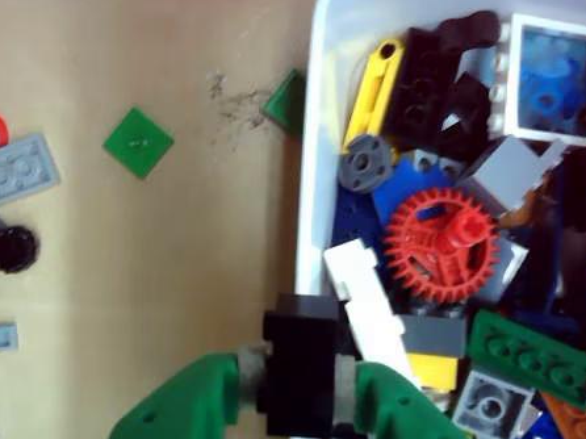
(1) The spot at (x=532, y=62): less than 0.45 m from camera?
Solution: Yes.
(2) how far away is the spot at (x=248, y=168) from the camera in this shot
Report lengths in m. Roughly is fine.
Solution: 0.19 m.
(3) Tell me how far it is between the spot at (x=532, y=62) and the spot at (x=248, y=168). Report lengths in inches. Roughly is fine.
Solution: 4 in.
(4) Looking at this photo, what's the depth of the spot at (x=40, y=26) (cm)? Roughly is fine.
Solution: 19 cm.
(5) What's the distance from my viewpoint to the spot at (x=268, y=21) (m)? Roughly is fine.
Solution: 0.20 m.
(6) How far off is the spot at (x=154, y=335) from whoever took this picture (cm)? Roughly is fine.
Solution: 19 cm.
